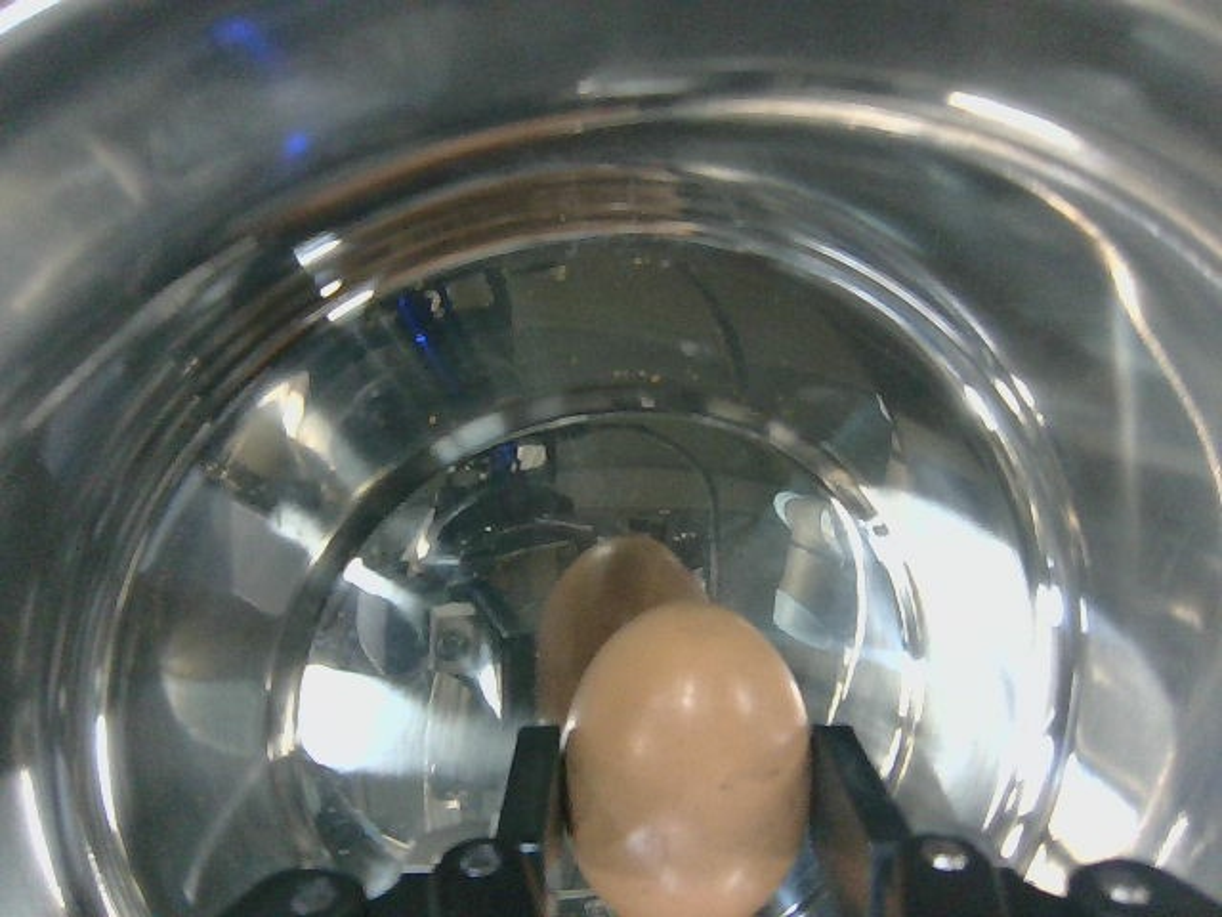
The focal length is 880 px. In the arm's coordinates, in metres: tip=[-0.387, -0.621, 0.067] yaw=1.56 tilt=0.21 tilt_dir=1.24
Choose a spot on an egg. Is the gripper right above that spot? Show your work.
Egg: at (684, 730)
Where the gripper would land: (684, 778)
Offset right in the picture ≈ -0.006 m
Offset up in the picture ≈ 0.021 m
Picture right, in the arm's axes = (cos(yaw), sin(yaw)) = (cos(1.56), sin(1.56)) = (0.011, 1.000)
Picture up, in the arm's axes = (-sin(yaw), cos(yaw)) = (-1.000, 0.011)
Move = offset right × picture right + offset up × picture up = -0.006 × (0.011, 1.000) + 0.021 × (-1.000, 0.011) = (-0.021, -0.006) m
Goal = tip + move = (-0.387, -0.621) + (-0.021, -0.006) = (-0.408, -0.627) m
Distance to move = √((-0.021)² + (-0.006)²) = 0.022 m
Lined up (within 0.02 m)? 0.022 ≥ 0.02, so no
